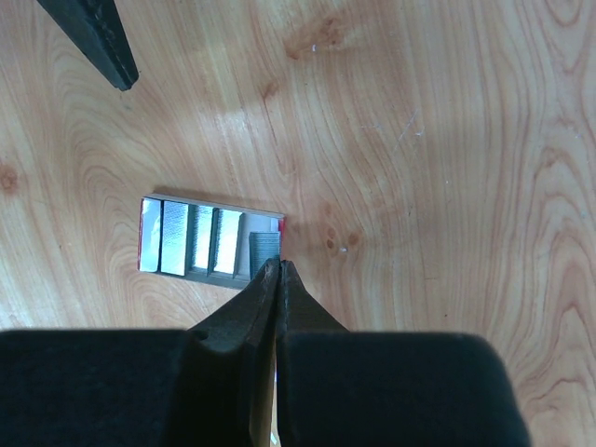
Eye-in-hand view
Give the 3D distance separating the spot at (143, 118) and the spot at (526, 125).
17.3 centimeters.
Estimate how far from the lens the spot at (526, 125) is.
15.6 centimeters.
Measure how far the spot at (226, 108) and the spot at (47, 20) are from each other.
9.1 centimeters.
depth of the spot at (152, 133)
17.2 centimeters.
